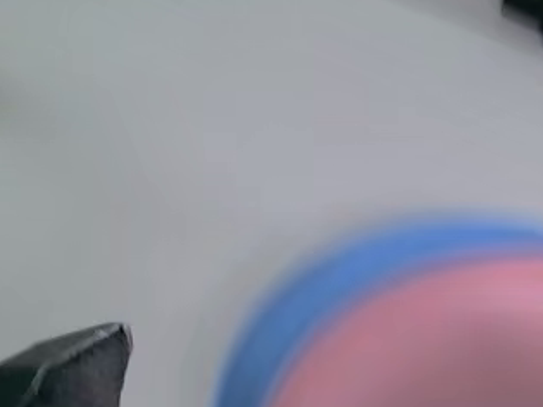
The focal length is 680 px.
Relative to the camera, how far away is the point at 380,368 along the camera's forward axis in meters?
0.240

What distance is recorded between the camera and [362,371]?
0.783 feet

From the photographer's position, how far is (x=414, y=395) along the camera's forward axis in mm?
233

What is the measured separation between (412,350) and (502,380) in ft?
0.112

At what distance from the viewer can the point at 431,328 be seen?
0.254 metres

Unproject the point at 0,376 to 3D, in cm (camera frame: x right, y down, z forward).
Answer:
(-3.0, 1.9, 7.4)

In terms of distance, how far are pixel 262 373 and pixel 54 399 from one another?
0.168 meters

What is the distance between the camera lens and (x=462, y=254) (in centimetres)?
27.6

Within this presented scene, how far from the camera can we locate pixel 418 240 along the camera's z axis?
0.279 m

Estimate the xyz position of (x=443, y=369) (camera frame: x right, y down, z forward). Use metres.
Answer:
(0.063, 0.061, 0.241)

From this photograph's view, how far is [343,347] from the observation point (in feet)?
0.802

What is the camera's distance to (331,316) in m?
0.256

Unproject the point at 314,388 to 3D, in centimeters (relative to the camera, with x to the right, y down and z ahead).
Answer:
(1.5, 6.5, 23.2)

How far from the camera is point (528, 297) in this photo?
263 millimetres
